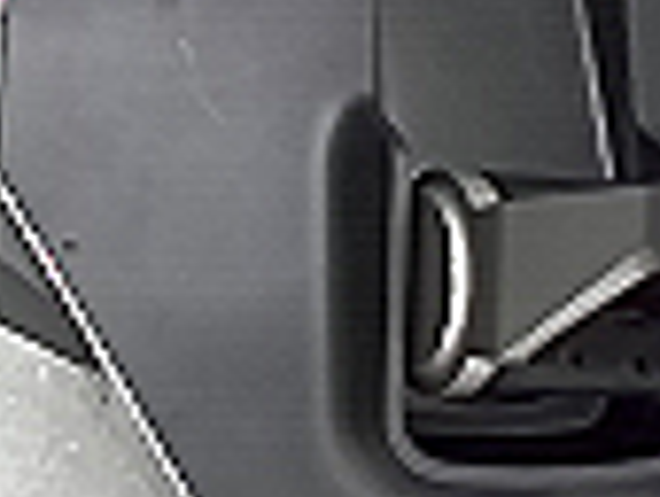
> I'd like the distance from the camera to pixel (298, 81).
Depth: 0.437 meters.
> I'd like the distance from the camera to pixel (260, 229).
Depth: 0.413 meters.
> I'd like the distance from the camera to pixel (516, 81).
Depth: 0.522 meters.
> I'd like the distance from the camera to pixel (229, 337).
Depth: 0.397 meters.
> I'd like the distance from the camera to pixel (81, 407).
Depth: 0.684 meters.
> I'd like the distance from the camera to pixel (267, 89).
Depth: 0.431 meters.
